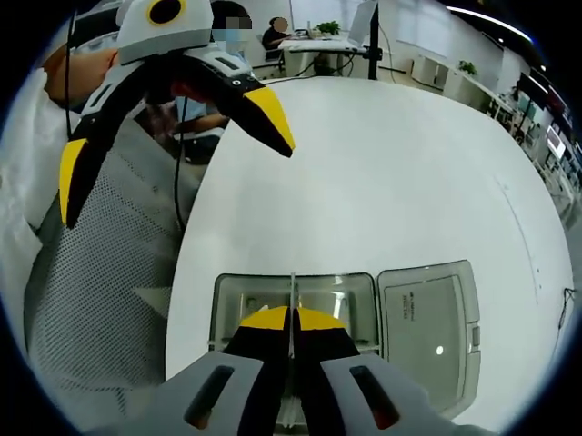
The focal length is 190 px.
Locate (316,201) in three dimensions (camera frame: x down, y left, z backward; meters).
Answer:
(-0.024, -0.029, -0.219)

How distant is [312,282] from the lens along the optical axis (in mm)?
138

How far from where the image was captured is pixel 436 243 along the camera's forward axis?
0.573ft

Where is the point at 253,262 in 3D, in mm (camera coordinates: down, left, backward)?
(40, 38, -186)

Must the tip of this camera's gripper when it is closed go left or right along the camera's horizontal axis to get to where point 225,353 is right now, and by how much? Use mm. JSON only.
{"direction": "left", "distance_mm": 29}

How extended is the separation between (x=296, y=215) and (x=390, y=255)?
0.109 metres

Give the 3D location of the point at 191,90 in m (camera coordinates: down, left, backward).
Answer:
(-0.108, 0.082, -0.114)

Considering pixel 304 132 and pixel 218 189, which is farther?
pixel 304 132

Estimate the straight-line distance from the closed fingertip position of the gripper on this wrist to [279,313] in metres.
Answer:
0.030

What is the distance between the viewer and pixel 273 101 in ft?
0.330

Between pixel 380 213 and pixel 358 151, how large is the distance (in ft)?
0.371

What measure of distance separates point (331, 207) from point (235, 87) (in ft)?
0.519

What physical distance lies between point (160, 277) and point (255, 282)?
145 millimetres

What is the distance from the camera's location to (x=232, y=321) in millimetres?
141

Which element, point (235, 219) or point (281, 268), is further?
point (235, 219)

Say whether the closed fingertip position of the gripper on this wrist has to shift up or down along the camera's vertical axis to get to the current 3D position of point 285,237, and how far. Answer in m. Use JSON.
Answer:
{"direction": "up", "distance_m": 0.046}

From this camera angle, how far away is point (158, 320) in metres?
0.165

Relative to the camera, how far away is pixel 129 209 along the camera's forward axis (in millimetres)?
164

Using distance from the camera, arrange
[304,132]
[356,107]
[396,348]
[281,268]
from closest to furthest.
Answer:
[396,348]
[281,268]
[304,132]
[356,107]

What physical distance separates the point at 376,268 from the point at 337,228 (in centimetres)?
5.8

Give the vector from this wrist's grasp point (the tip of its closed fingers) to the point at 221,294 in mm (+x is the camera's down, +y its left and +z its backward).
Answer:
(-8, 56, -3)

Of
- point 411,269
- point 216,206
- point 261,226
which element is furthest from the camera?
point 216,206

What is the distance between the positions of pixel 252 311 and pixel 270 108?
16.1 cm

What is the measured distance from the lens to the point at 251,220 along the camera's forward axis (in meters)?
0.213

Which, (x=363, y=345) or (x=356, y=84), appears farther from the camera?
(x=356, y=84)

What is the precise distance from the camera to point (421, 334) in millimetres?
110

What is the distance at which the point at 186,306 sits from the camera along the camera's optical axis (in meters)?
0.164
